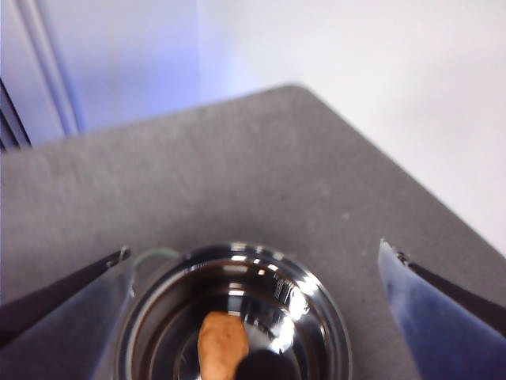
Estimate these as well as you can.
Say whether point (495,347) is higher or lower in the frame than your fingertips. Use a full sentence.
Point (495,347) is lower in the frame.
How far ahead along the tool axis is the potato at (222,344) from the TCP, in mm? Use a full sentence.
The remaining forward travel before the fingers are even with the potato at (222,344) is 184 mm.
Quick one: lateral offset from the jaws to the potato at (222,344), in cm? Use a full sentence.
To line the gripper up with the potato at (222,344), it needs to move 3.9 cm to the left.
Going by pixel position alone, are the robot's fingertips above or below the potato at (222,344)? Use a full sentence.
The robot's fingertips appear above the potato at (222,344) in the picture.
